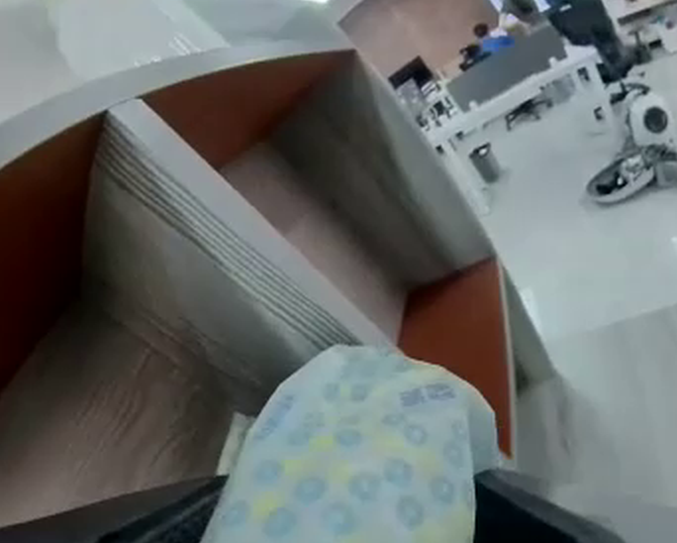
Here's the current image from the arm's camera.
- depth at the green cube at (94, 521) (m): no green cube visible
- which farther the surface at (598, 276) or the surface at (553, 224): surface at (553, 224)
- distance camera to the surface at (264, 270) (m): 0.09
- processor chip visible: no
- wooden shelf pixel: (101, 403)
